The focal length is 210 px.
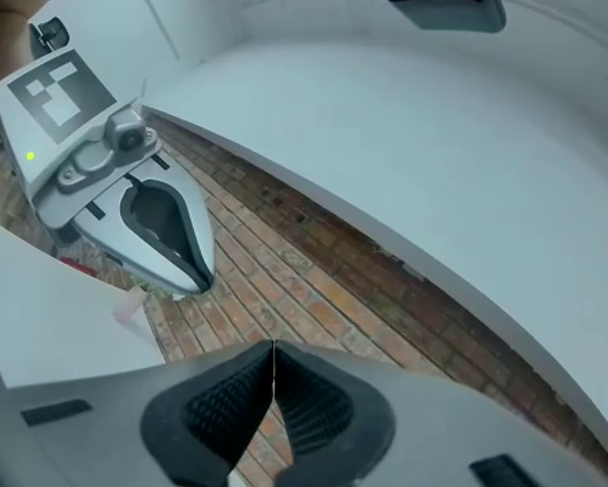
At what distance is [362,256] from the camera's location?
0.564 metres

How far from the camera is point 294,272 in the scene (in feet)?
1.886

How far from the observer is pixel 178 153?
1054 mm

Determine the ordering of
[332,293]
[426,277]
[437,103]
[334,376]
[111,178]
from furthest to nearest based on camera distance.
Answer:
1. [437,103]
2. [332,293]
3. [426,277]
4. [111,178]
5. [334,376]

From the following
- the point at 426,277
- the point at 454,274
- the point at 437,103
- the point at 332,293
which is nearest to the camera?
the point at 454,274

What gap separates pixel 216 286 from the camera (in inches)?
23.12

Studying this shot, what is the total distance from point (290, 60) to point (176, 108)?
87.9 centimetres

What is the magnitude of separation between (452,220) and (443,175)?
13.8cm

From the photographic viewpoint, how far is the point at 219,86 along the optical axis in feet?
3.769

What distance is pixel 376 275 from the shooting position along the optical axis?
1.749ft

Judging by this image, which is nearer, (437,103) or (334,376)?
(334,376)

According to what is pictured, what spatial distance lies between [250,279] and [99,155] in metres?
0.528

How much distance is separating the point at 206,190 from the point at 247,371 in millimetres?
884

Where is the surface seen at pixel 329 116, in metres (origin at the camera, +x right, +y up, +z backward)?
(0.105, 0.454, -0.680)

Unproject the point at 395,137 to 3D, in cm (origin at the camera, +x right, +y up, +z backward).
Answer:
(28.6, 31.6, -57.2)

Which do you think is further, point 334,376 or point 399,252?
point 399,252

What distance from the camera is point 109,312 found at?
410 mm

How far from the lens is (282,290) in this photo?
21.85 inches

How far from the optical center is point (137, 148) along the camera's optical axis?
103mm

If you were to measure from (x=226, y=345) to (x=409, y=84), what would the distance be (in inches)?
47.19

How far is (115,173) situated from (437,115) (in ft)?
2.871

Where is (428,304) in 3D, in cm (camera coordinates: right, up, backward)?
(30.8, -14.9, -47.4)

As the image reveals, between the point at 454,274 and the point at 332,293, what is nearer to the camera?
the point at 454,274
